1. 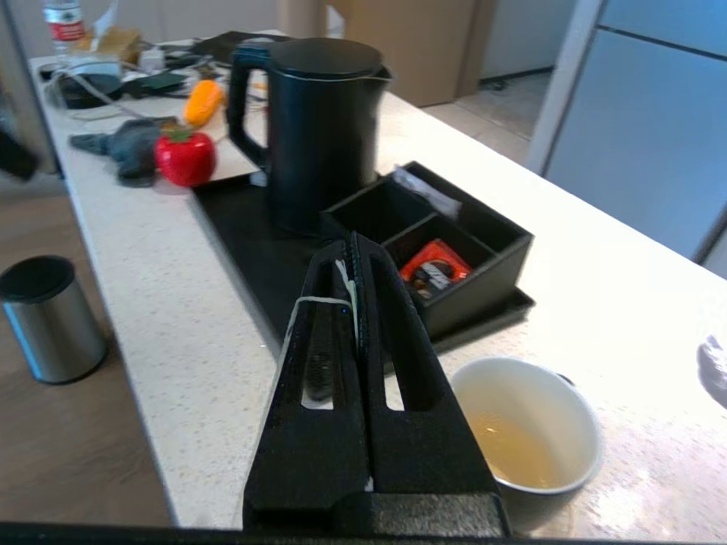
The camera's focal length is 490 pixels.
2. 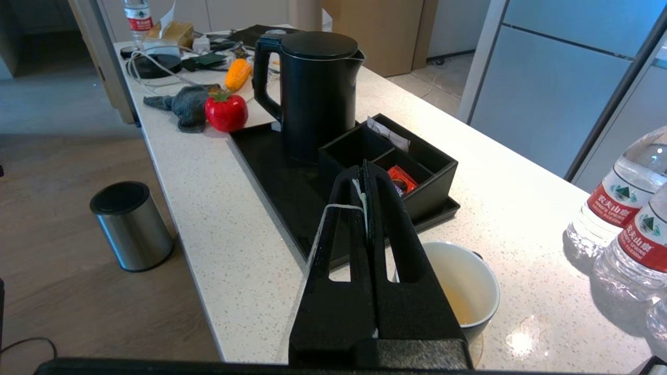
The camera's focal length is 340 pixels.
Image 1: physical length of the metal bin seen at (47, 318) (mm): 392
